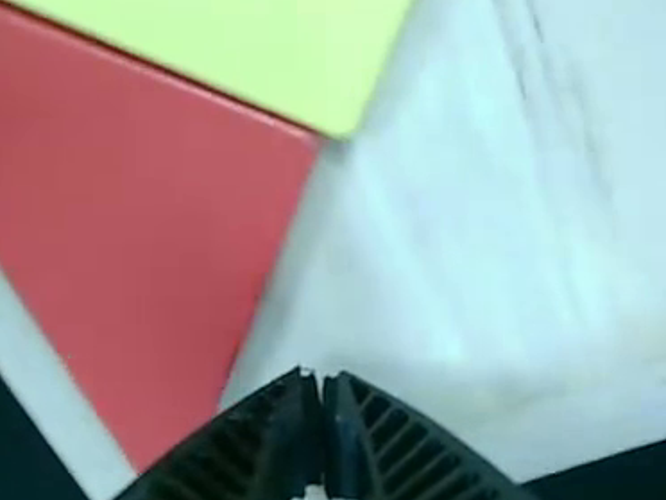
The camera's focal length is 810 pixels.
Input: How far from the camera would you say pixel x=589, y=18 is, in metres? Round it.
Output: 0.11
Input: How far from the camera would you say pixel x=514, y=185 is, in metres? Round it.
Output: 0.12
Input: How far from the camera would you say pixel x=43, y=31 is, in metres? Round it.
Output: 0.11
